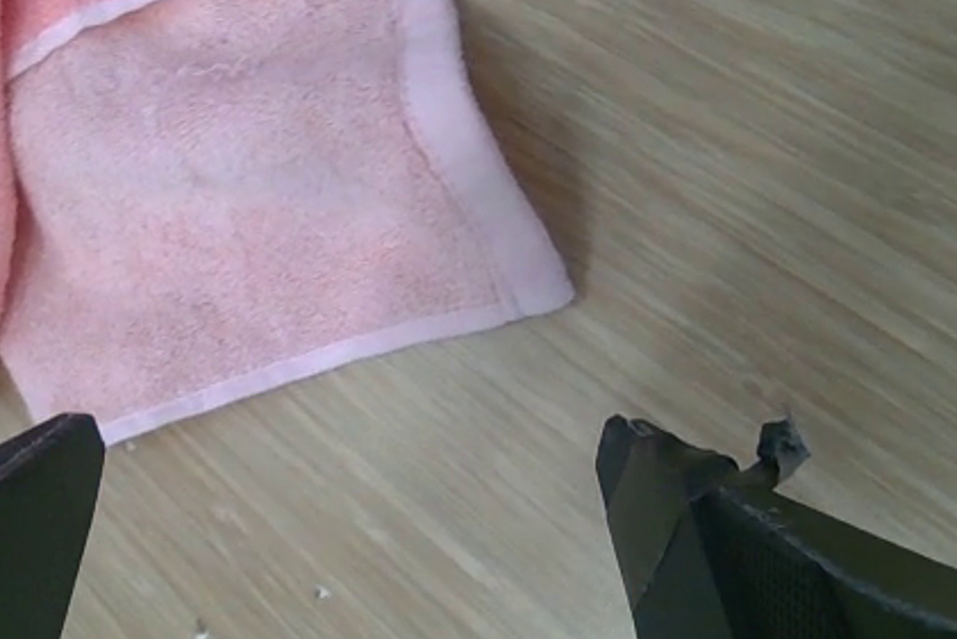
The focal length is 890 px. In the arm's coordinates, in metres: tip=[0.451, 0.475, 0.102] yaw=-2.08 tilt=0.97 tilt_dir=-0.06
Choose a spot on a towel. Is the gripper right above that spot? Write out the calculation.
Towel: at (114, 114)
Going straight down, the gripper lands at: (519, 386)
Offset right in the image ≈ -0.109 m
Offset up in the image ≈ 0.070 m
Image right, in the arm's axes = (cos(yaw), sin(yaw)) = (cos(-2.08), sin(-2.08)) = (-0.487, -0.873)
Image up, in the arm's axes = (-sin(yaw), cos(yaw)) = (0.873, -0.487)
Move = offset right × image right + offset up × image up = -0.109 × (-0.487, -0.873) + 0.070 × (0.873, -0.487) = (0.114, 0.061) m
New position = tip + move = (0.451, 0.475) + (0.114, 0.061) = (0.565, 0.536) m
Distance to move = √(0.114² + 0.061²) = 0.129 m
Lined up (within 0.02 m)? 0.129 ≥ 0.02, so no
